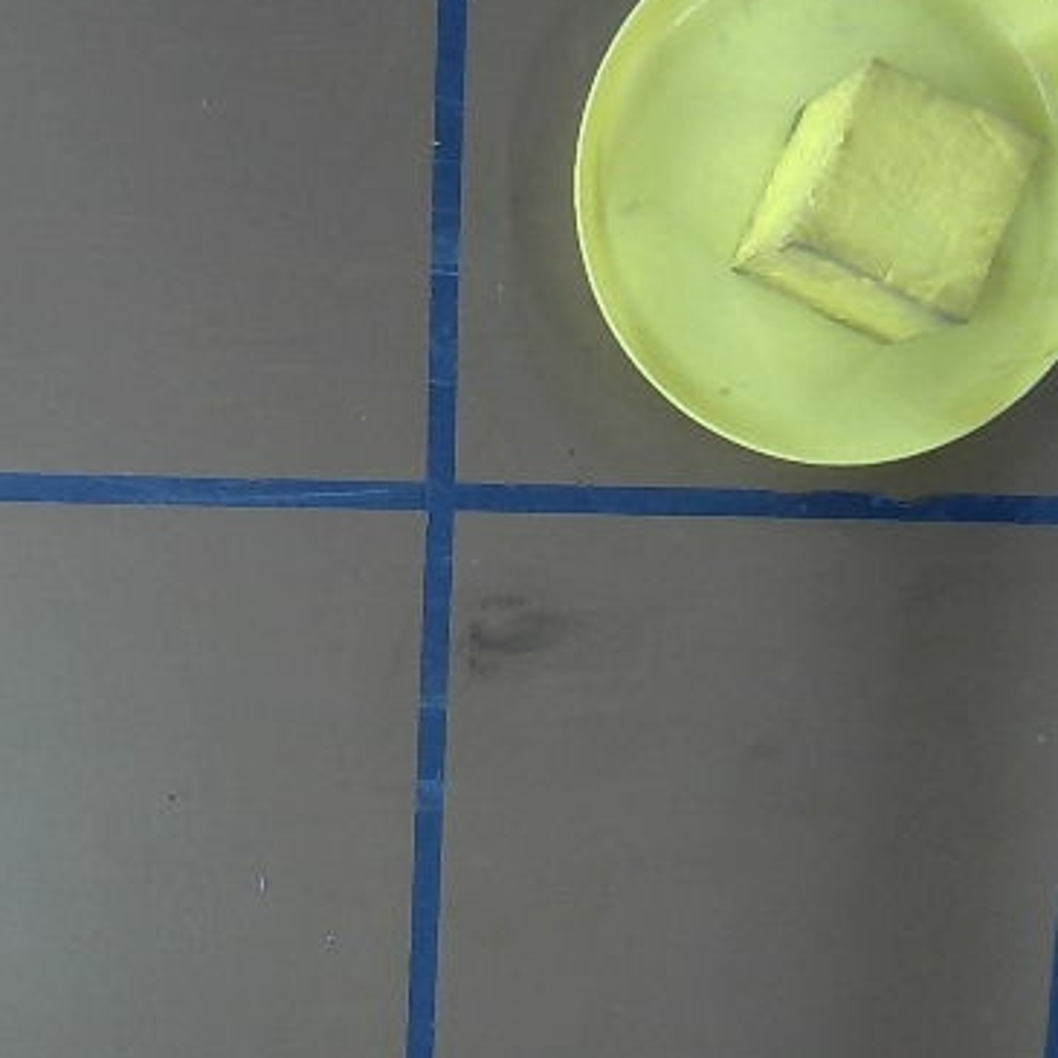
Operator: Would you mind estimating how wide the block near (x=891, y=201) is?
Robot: 78 mm
